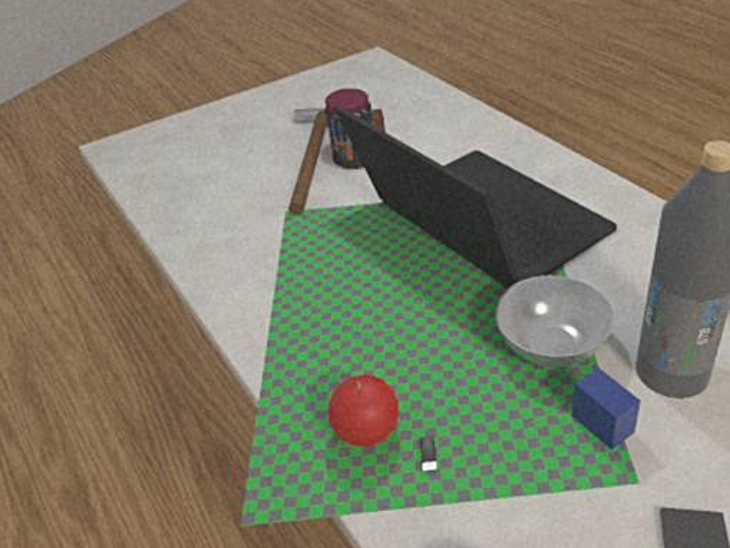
camera range to pixel (369, 471) (meters) = 0.801
camera range to the plug near (428, 454) (meters) = 0.798
camera range to the hammer near (309, 157) (meters) = 1.288
camera range to the block near (605, 408) (meters) = 0.752
camera range to pixel (287, 372) (meters) = 0.931
camera range to pixel (683, 149) (meters) = 2.576
pixel (456, 253) vs pixel (683, 320) nearer camera = pixel (683, 320)
